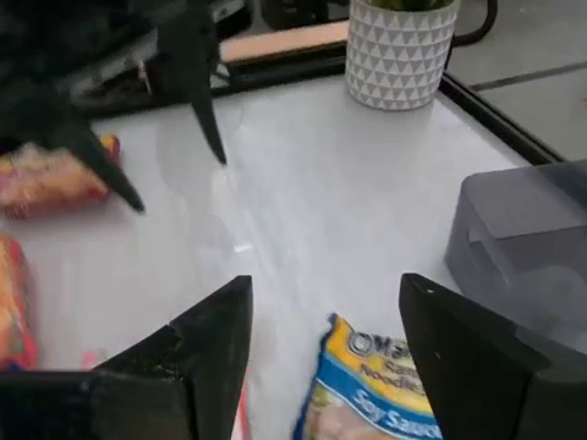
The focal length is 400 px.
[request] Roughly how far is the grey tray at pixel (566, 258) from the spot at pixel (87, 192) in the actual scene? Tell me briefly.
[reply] That's roughly 45.7 centimeters.
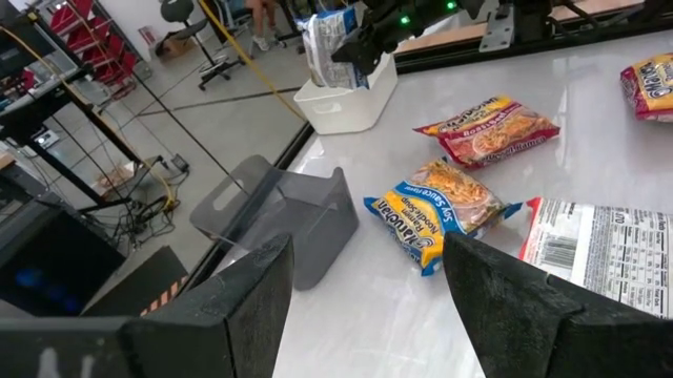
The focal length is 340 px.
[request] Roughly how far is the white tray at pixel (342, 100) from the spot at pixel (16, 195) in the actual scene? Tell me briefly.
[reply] That's roughly 250.0 centimeters.
